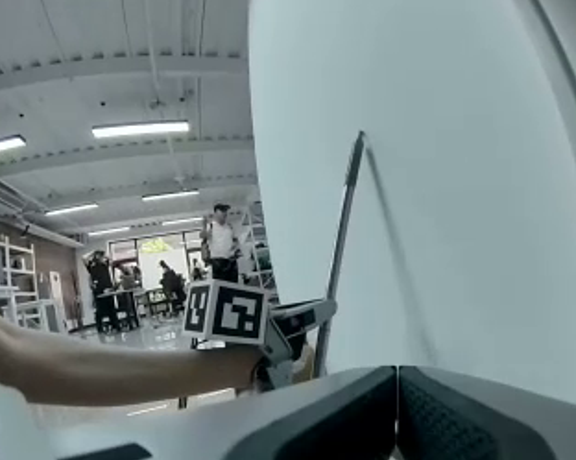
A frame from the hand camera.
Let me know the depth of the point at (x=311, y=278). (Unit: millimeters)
945 millimeters
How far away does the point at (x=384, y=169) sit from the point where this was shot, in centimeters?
45.8 centimeters
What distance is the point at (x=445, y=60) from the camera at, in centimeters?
28.9 centimeters
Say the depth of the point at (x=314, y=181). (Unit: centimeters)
78.9 centimeters
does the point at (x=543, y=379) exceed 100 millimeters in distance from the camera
yes
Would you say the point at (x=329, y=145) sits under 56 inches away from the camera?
yes
